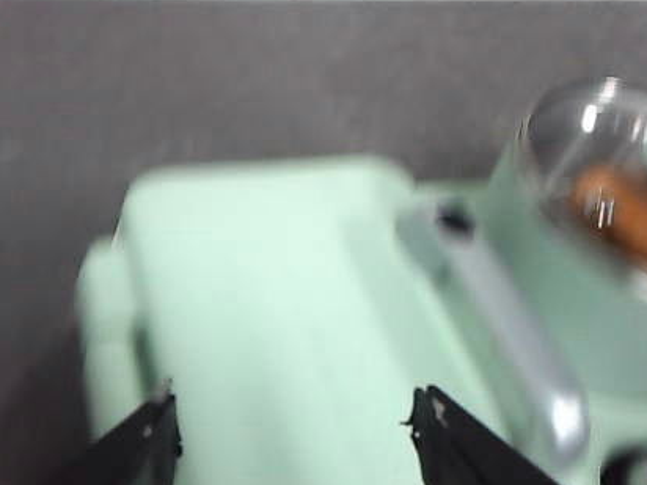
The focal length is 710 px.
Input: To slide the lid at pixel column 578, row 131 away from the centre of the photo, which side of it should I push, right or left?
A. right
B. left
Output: B
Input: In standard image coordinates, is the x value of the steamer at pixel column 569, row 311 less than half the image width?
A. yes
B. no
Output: B
